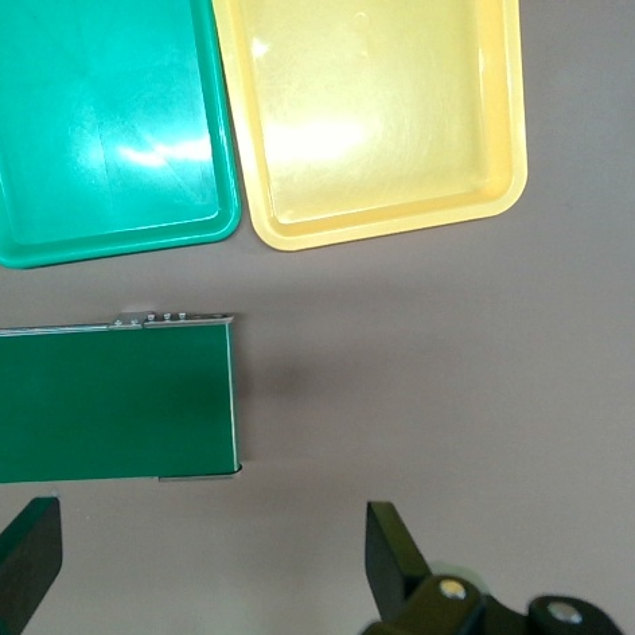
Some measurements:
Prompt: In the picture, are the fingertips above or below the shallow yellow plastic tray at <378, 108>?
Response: below

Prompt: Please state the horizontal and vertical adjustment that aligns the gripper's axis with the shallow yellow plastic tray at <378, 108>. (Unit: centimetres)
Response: right: 13.5 centimetres / up: 22.7 centimetres

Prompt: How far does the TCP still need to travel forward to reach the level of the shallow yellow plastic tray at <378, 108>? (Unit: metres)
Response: 0.360 metres

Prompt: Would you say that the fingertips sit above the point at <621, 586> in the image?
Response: yes

